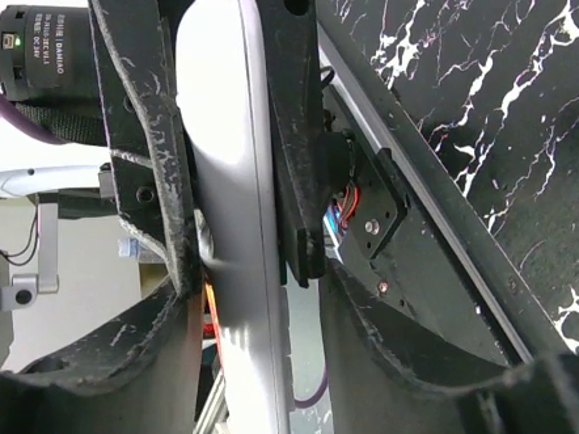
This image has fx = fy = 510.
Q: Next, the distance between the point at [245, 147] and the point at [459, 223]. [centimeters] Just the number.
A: 30.9
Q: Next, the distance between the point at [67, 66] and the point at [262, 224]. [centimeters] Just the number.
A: 15.8
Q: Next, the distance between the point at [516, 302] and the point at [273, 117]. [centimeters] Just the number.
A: 27.7
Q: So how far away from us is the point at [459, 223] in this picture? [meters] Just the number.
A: 0.388
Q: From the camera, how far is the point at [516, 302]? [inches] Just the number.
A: 13.3
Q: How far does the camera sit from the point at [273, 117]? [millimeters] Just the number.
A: 121
